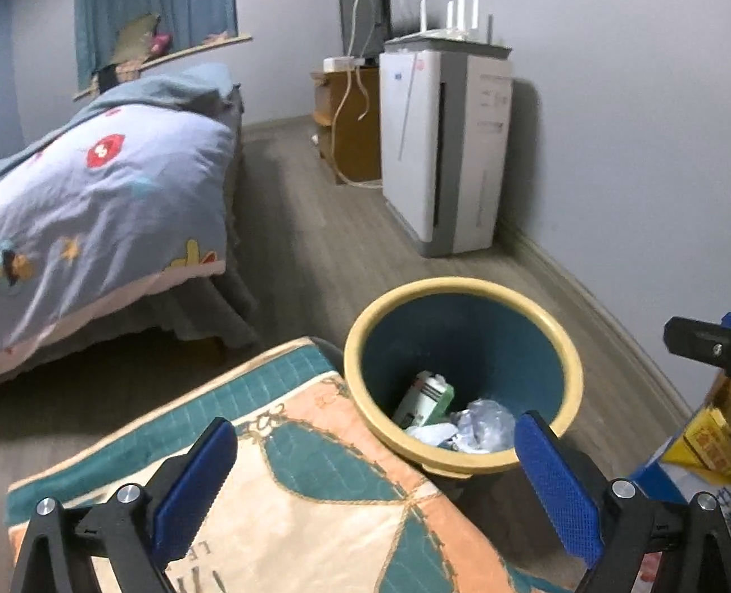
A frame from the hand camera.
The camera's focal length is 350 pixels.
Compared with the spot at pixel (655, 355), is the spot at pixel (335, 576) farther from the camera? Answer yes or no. No
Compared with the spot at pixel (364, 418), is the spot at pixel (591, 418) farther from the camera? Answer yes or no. Yes
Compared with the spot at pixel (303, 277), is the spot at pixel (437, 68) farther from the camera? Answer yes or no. No
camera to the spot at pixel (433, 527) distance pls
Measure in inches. 9.3 inches
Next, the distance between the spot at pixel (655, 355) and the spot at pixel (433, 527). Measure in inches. 24.5 inches
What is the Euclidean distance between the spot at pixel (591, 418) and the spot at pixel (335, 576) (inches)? 22.4 inches
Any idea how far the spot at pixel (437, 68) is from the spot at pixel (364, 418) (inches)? 28.6 inches
